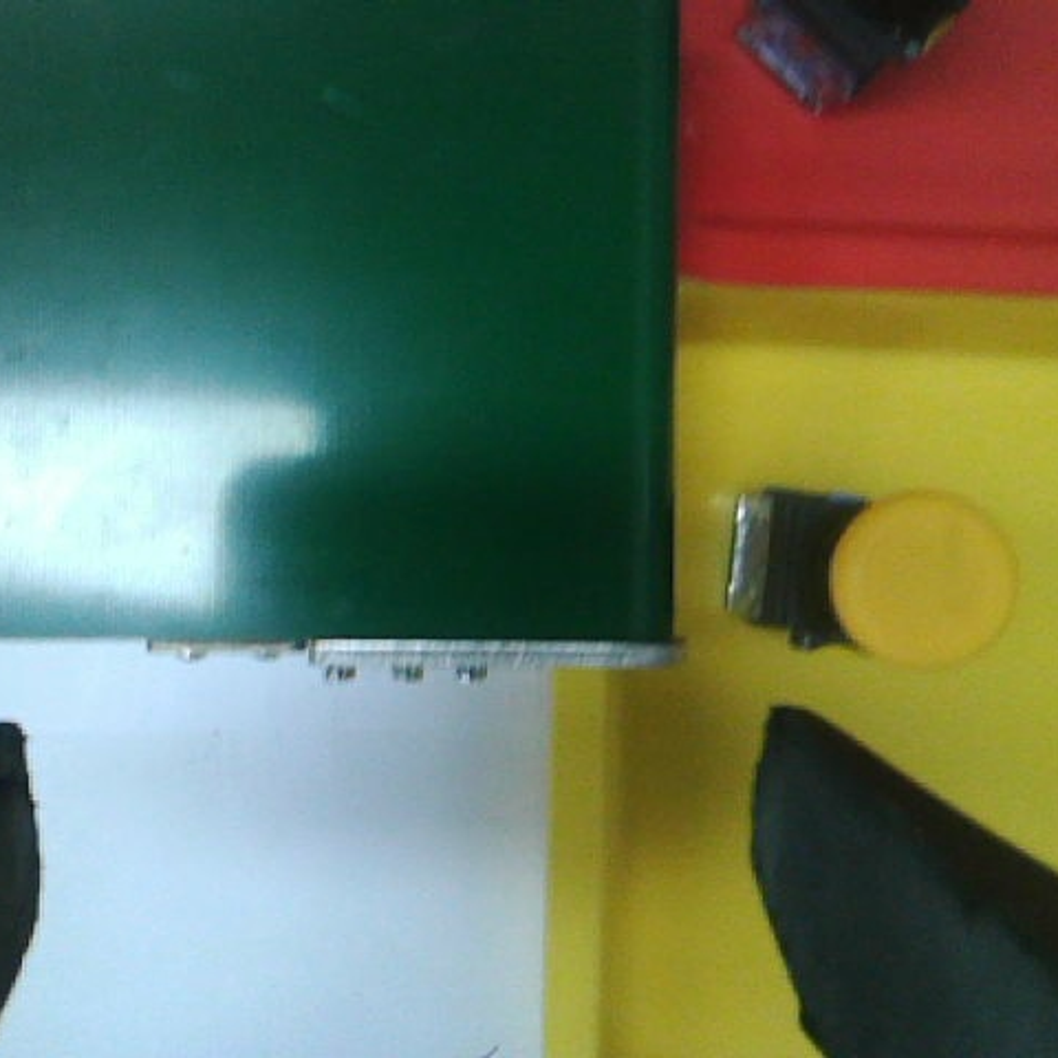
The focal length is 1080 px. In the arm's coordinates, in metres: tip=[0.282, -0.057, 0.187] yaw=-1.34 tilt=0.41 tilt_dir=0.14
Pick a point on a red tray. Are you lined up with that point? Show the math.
Red tray: at (955, 177)
Going straight down, the gripper lands at: (393, 684)
Error right in the picture ≈ 0.157 m
Error up in the picture ≈ 0.127 m
Picture right, in the arm's axes = (cos(yaw), sin(yaw)) = (cos(-1.34), sin(-1.34)) = (0.229, -0.973)
Picture up, in the arm's axes = (-sin(yaw), cos(yaw)) = (0.973, 0.229)
Move = error right * picture right + error up * picture up = 0.157 * (0.229, -0.973) + 0.127 * (0.973, 0.229) = (0.160, -0.124) m
Target = tip + move = (0.282, -0.057) + (0.160, -0.124) = (0.442, -0.181) m
Distance to move = sqrt(0.160^2 + (-0.124)^2) = 0.202 m
Lined up (within 0.02 m)? 0.202 >= 0.02, so no
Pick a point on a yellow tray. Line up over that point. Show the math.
Yellow tray: at (876, 395)
Going straight down, the gripper lands at: (393, 684)
Error right in the picture ≈ 0.134 m
Error up in the picture ≈ 0.068 m
Picture right, in the arm's axes = (cos(yaw), sin(yaw)) = (cos(-1.34), sin(-1.34)) = (0.229, -0.973)
Picture up, in the arm's axes = (-sin(yaw), cos(yaw)) = (0.973, 0.229)
Move = error right * picture right + error up * picture up = 0.134 * (0.229, -0.973) + 0.068 * (0.973, 0.229) = (0.097, -0.115) m
Target = tip + move = (0.282, -0.057) + (0.097, -0.115) = (0.379, -0.172) m
Distance to move = sqrt(0.097^2 + (-0.115)^2) = 0.150 m
Lined up already (within 0.02 m)? 0.150 >= 0.02, so no
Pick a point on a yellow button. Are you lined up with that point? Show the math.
Yellow button: at (920, 567)
Going straight down, the gripper lands at: (393, 684)
Error right in the picture ≈ 0.107 m
Error up in the picture ≈ 0.022 m
Picture right, in the arm's axes = (cos(yaw), sin(yaw)) = (cos(-1.34), sin(-1.34)) = (0.229, -0.973)
Picture up, in the arm's axes = (-sin(yaw), cos(yaw)) = (0.973, 0.229)
Move = error right * picture right + error up * picture up = 0.107 * (0.229, -0.973) + 0.022 * (0.973, 0.229) = (0.046, -0.099) m
Target = tip + move = (0.282, -0.057) + (0.046, -0.099) = (0.328, -0.156) m
Distance to move = sqrt(0.046^2 + (-0.099)^2) = 0.109 m
Lined up (within 0.02 m)? 0.109 >= 0.02, so no
